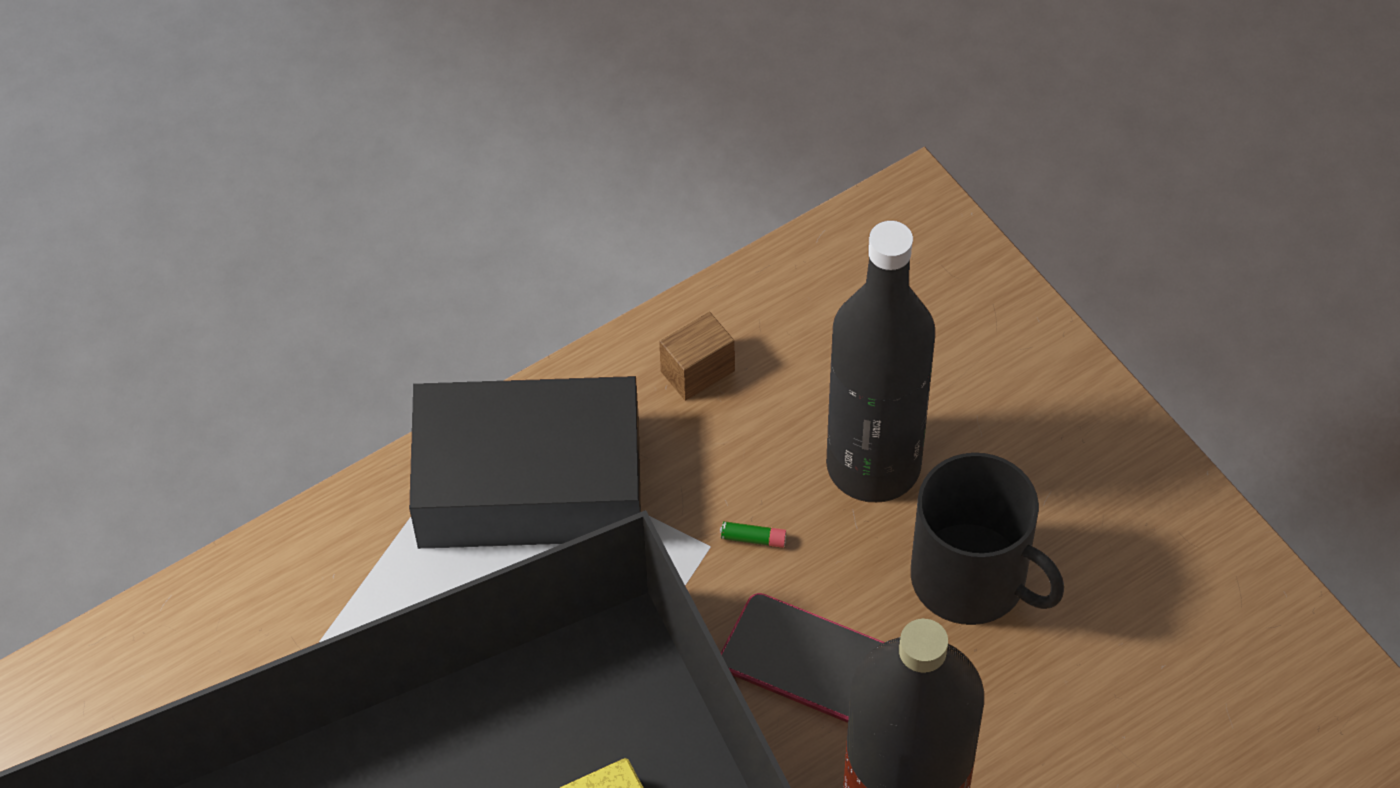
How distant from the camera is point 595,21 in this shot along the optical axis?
322.4 cm

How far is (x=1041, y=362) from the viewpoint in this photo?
2.162m

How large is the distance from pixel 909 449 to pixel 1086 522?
0.158 metres

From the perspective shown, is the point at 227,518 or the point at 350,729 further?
the point at 227,518

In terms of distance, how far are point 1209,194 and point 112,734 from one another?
1634mm

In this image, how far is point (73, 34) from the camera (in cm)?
322.5

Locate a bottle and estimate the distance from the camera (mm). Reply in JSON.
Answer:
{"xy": [914, 713], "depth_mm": 1704}

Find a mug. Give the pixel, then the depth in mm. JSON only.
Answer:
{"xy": [978, 522], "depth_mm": 2072}

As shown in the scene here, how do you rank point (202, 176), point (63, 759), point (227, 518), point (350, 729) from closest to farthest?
1. point (63, 759)
2. point (350, 729)
3. point (227, 518)
4. point (202, 176)

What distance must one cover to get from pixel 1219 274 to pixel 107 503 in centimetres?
126.1

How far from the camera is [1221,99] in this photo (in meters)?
3.145

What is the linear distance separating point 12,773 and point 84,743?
53 millimetres

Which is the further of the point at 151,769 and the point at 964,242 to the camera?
the point at 964,242

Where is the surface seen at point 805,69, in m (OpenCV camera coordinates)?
(0.126, -0.388, 3.179)

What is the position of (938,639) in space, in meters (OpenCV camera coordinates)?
(0.151, 0.155, 1.678)

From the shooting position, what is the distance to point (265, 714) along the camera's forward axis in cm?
193.9

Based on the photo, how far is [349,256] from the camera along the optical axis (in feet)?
9.974

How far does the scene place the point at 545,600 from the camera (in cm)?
198.7

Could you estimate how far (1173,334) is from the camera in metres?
2.965
